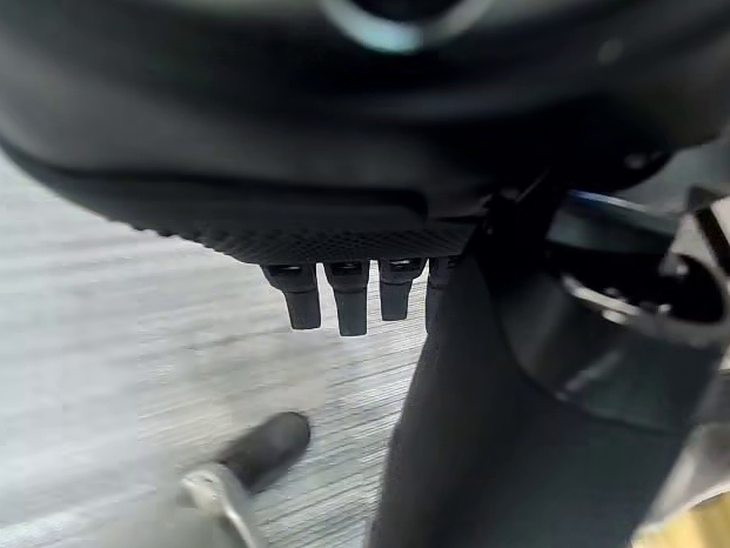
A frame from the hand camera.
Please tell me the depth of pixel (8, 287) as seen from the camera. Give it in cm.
45.6 cm

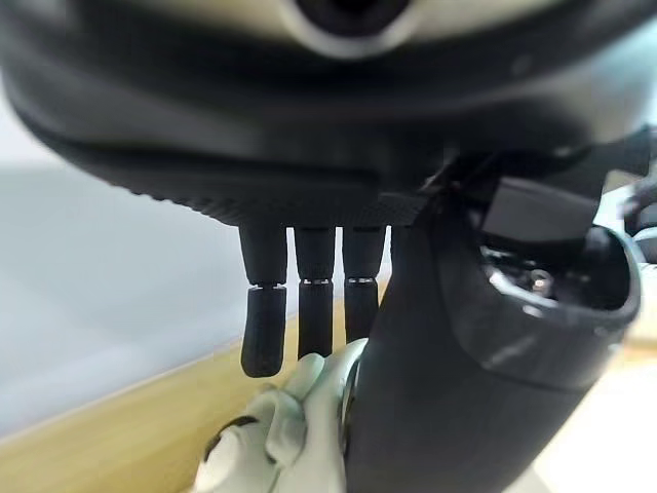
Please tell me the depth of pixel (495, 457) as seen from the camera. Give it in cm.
6.4 cm

